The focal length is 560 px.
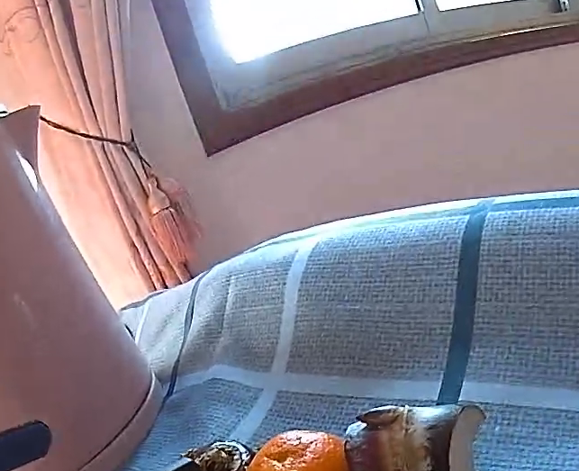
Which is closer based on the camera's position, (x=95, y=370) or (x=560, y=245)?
(x=560, y=245)

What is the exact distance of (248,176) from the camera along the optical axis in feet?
3.69

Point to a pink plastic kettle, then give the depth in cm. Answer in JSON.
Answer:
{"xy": [5, 303], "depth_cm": 28.8}

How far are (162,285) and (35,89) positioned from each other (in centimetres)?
43.8

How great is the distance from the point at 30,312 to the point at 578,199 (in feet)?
0.98

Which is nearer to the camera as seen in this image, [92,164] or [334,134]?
[92,164]

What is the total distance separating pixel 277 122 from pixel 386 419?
100.3 cm

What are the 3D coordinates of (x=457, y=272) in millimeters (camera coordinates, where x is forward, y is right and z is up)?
(261, 82, -17)

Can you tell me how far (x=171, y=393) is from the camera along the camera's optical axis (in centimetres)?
35.7

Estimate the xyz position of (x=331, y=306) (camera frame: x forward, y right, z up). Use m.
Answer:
(0.294, 0.023, -0.038)

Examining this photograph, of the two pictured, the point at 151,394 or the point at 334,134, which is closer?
the point at 151,394

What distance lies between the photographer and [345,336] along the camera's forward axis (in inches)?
10.99

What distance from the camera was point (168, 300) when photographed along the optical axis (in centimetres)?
44.0

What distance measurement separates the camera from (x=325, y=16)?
1248mm

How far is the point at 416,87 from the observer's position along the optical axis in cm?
124.3

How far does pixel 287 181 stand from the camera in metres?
1.16

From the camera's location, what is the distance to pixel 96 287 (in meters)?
0.35

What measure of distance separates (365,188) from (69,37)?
0.71 m
